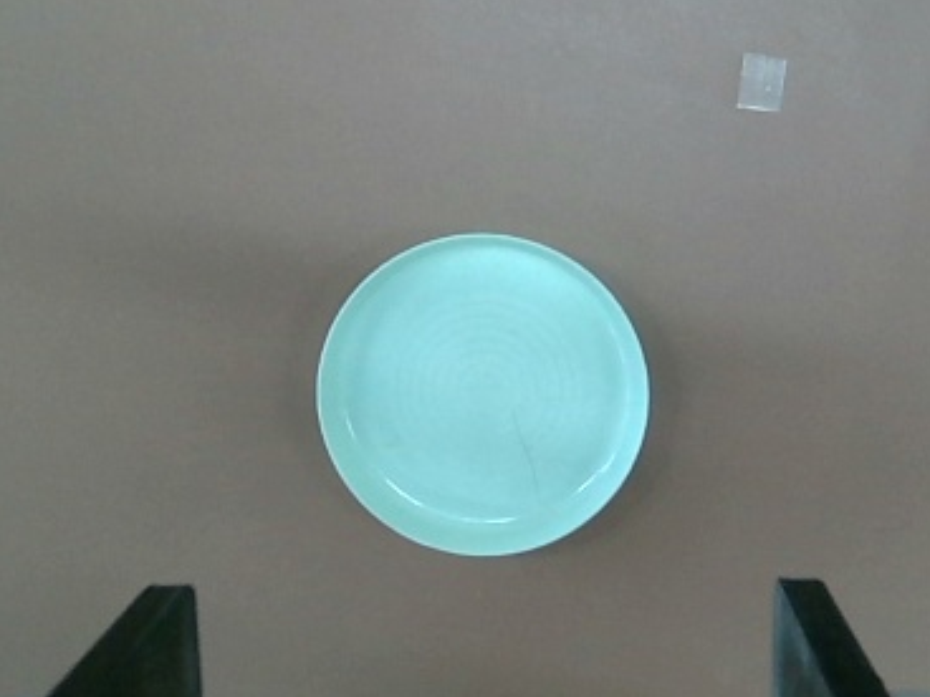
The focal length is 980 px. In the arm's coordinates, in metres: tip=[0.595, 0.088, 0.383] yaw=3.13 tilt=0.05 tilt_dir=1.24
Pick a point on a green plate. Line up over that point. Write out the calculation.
Green plate: at (483, 397)
Where the gripper would land: (542, 249)
Gap right in the image: about -0.035 m
Gap up in the image: about -0.085 m
Image right, in the arm's axes = (cos(yaw), sin(yaw)) = (cos(3.13), sin(3.13)) = (-1.000, 0.012)
Image up, in the arm's axes = (-sin(yaw), cos(yaw)) = (-0.012, -1.000)
Move = gap right * image right + gap up * image up = -0.035 * (-1.000, 0.012) + (-0.085) * (-0.012, -1.000) = (0.036, 0.085) m
Target = tip + move = (0.595, 0.088) + (0.036, 0.085) = (0.631, 0.173) m
Distance to move = sqrt(0.036^2 + 0.085^2) = 0.092 m
Lined up before the move (within 0.02 m)? 0.092 >= 0.02, so no
